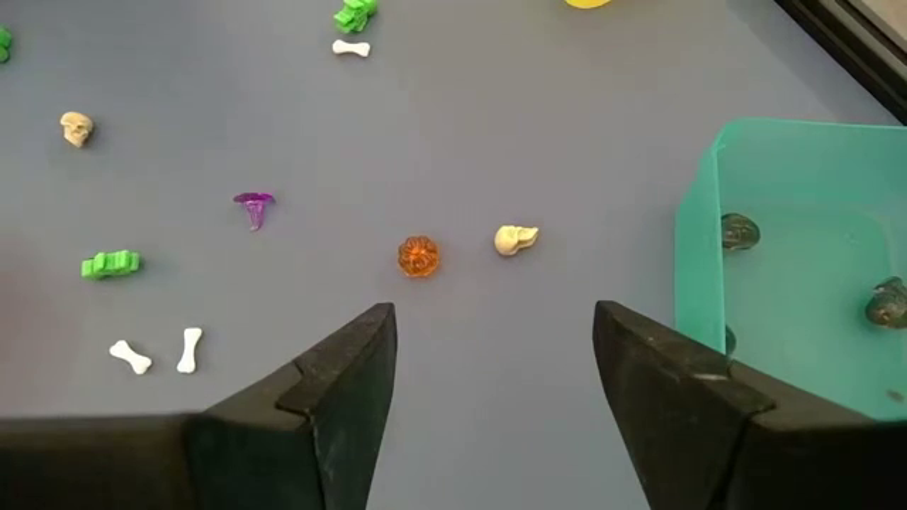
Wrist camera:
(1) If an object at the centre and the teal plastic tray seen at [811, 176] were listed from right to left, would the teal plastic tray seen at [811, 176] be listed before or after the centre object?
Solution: before
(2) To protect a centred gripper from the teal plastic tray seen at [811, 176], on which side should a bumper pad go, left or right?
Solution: right
